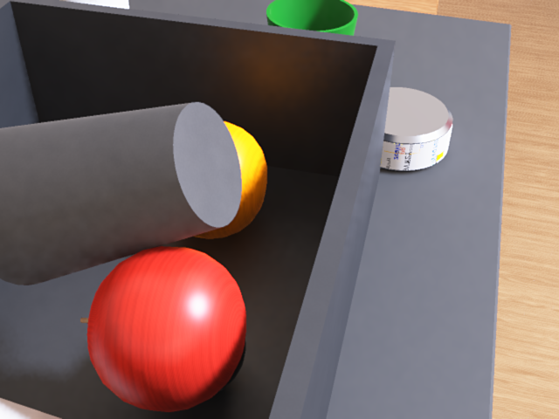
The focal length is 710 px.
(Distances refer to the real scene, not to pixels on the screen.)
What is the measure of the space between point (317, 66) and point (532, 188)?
1.719 m

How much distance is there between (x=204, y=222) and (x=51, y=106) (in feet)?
1.099

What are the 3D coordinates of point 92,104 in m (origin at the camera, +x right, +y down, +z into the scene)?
(-0.152, -0.085, 0.585)

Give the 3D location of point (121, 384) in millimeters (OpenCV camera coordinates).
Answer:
(-68, 75, 309)

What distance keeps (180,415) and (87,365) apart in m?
0.068

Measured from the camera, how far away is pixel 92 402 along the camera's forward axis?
15.96 inches

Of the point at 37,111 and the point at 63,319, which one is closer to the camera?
the point at 63,319

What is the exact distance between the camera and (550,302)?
172.8 cm

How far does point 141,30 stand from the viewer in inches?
20.90

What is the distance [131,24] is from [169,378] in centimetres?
31.3

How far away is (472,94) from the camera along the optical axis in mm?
679

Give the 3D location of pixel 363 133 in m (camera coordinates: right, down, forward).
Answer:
(0.048, -0.043, 0.408)

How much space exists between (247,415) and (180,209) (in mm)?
149

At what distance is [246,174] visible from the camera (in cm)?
46.8

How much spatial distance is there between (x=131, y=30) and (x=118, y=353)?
0.303 m

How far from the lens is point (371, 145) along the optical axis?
0.420m

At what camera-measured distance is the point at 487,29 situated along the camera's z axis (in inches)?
31.12

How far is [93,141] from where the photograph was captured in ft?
1.044

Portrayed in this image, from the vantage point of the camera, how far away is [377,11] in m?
0.822
